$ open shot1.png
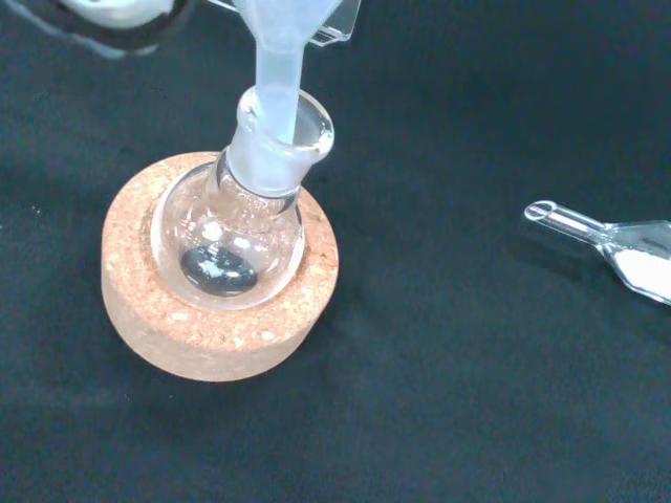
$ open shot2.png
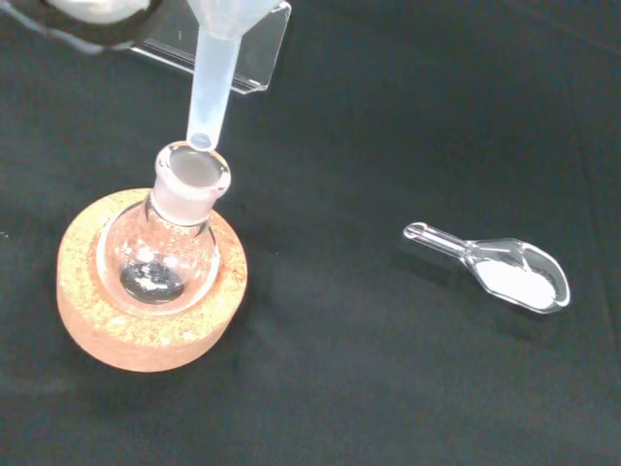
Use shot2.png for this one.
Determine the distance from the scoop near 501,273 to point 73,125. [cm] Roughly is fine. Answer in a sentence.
They're about 26cm apart.
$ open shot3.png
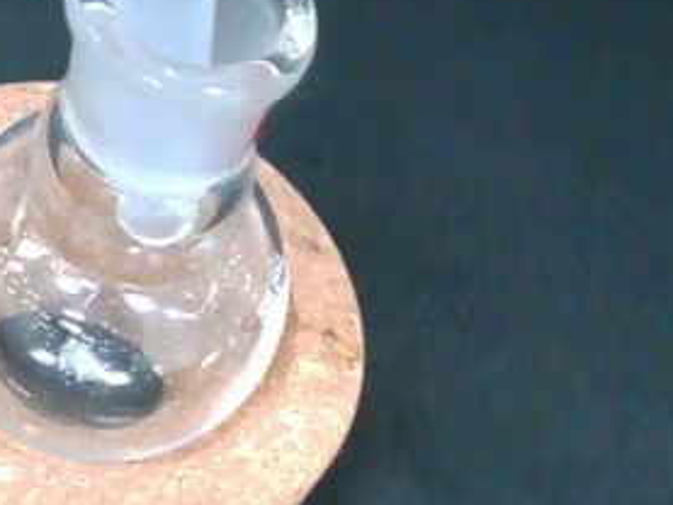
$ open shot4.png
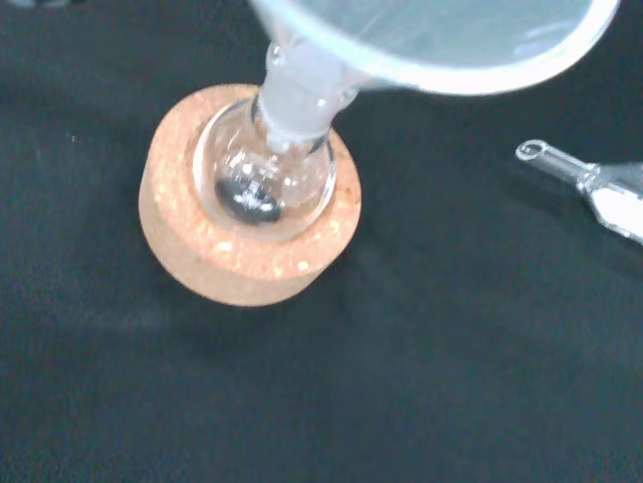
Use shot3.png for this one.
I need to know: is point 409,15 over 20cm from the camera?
yes
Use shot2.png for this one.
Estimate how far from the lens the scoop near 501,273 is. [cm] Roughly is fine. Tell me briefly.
About 36cm from the camera.
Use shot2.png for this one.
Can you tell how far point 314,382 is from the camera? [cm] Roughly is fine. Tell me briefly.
Estimated at 29cm.
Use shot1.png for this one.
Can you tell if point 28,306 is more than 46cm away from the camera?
no
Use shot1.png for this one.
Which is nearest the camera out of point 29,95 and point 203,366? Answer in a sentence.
Point 203,366 is closest.
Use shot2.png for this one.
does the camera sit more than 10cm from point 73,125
yes
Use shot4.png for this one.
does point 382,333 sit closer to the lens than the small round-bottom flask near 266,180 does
no
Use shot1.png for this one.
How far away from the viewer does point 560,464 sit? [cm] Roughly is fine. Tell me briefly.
25cm.
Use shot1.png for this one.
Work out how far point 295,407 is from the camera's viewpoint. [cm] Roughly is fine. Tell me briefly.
Estimated at 23cm.
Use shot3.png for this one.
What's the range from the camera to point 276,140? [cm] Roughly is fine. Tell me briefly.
Roughly 28cm.
